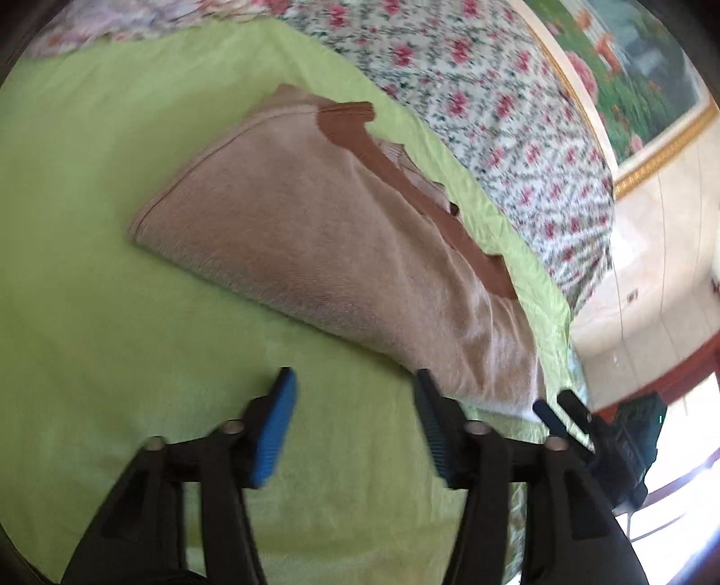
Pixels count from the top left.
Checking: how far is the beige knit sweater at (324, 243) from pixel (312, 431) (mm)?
Best guess: 102 millimeters.

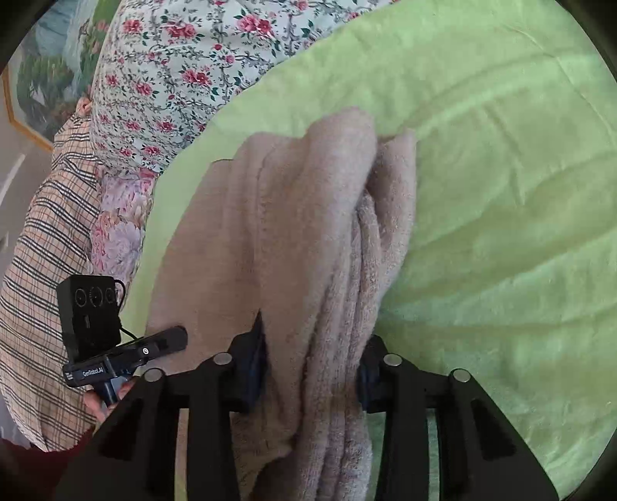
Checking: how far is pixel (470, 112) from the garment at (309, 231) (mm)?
Best guess: 132 millimeters.

